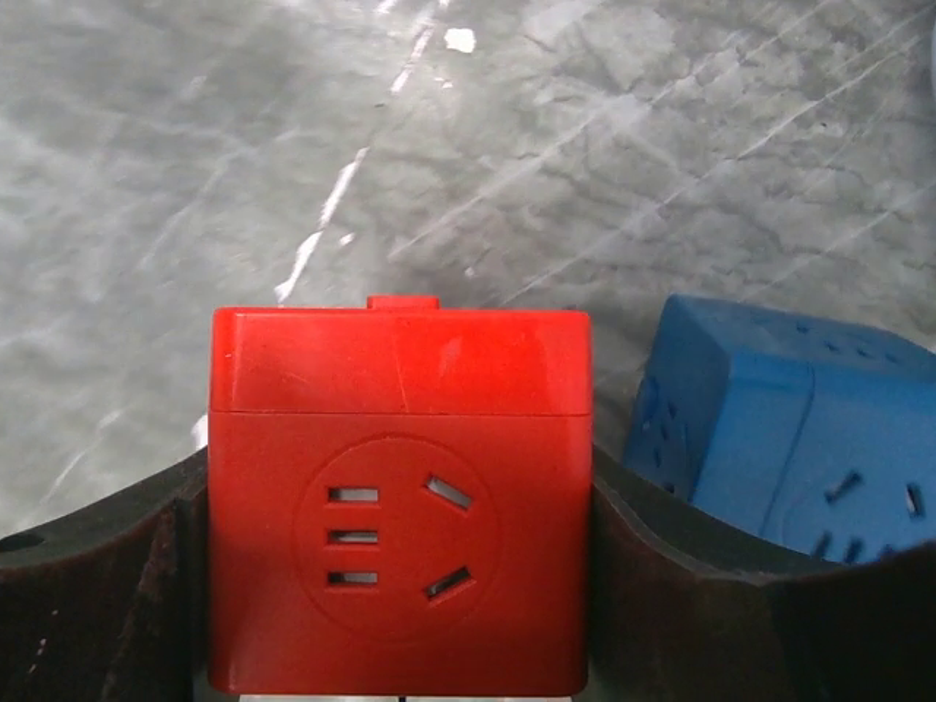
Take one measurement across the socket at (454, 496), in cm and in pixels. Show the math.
Physical size ≈ 5.7 cm
Endpoints: (208, 493), (590, 498)
Apparent size = √((590 − 208)² + (498 − 493)²) = 382 px
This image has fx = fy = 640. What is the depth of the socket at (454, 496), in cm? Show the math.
Depth = focal length × physical size / apparent size = 640 × 5.7 / 382 = 9.5 cm
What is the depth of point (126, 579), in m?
0.072
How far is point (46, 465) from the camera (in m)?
0.222
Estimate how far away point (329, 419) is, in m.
0.092
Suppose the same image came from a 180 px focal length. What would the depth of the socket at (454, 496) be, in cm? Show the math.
Depth = focal length × physical size / apparent size = 180 × 5.7 / 382 = 2.7 cm
